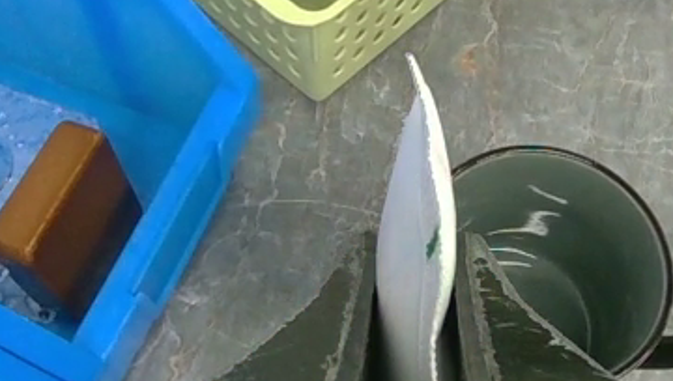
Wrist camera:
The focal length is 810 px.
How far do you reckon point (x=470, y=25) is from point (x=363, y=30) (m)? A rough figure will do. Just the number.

0.08

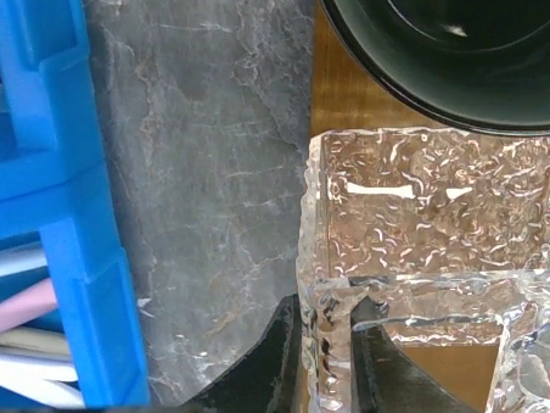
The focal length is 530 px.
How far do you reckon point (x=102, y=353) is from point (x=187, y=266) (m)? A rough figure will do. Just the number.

0.06

